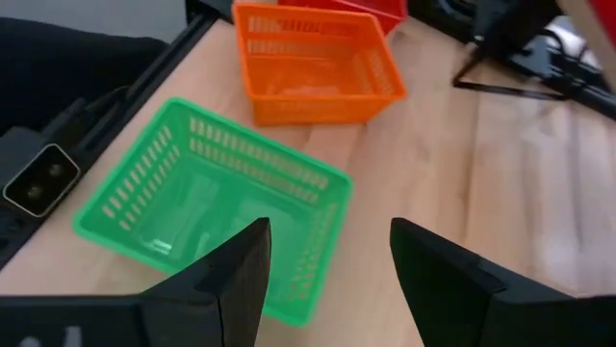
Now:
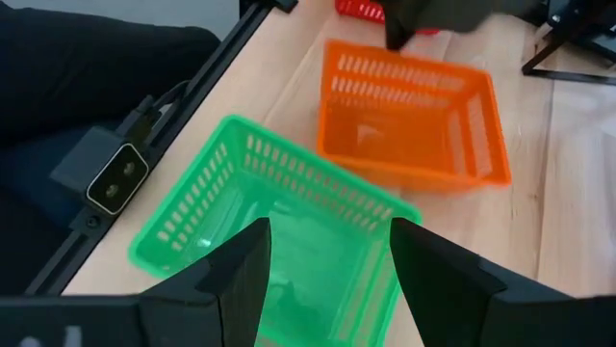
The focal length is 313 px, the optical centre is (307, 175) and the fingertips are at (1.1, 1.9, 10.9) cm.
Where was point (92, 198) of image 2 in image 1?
[11, 198]
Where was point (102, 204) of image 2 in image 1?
[23, 206]
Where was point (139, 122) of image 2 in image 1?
[69, 124]
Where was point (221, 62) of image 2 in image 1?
[167, 64]
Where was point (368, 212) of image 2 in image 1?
[307, 184]
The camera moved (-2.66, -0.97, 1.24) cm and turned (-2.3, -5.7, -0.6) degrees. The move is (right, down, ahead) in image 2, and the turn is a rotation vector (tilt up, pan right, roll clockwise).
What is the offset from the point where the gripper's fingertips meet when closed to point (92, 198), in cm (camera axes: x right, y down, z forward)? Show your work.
Same point in image 1: (11, 198)
Lens distortion: small
With the camera's turn undone = (11, 198) rotated by (2.3, 5.7, 0.6) degrees = (65, 181)
Shift in x = 65 - 92 = -27 px
Pixels from centre = 65 - 307 = -242 px
Depth = (focal length * move right - pixels from centre * move ahead) / shift = (313 * (-2.66) - (-242) * 1.24) / (-27) = (-832.58 - (-300.08)) / (-27) = -532.5 / (-27) = 19.7 cm
Right of the camera ≈ -13.7 cm
Down from the camera ≈ 1.4 cm
From the fingertips = (right, down, depth) - fingertips = (-13.7, 1.4, 19.7) - (1.1, 1.9, 10.9) = (-14.8, -0.5, 8.8) cm
Between the fingers? no
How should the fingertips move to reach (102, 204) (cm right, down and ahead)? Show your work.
Same point in image 1: (23, 206)
Lens distortion: small
With the camera's turn undone = (23, 206) rotated by (2.3, 5.7, 0.6) degrees = (76, 189)
Shift in x = 76 - 102 = -26 px
Pixels from centre = 76 - 307 = -231 px
Depth = (focal length * move right - pixels from centre * move ahead) / shift = (313 * (-2.66) - (-231) * 1.24) / (-26) = (-832.58 - (-286.44)) / (-26) = -546.14 / (-26) = 21.0 cm
Right of the camera ≈ -13.9 cm
Down from the camera ≈ 2.0 cm
From the fingertips = (right, down, depth) - fingertips = (-13.9, 2.0, 21.0) - (1.1, 1.9, 10.9) = (-15.0, 0.1, 10.1) cm
Between the fingers? no
